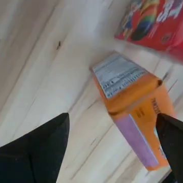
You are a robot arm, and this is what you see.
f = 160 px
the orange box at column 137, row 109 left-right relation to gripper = right
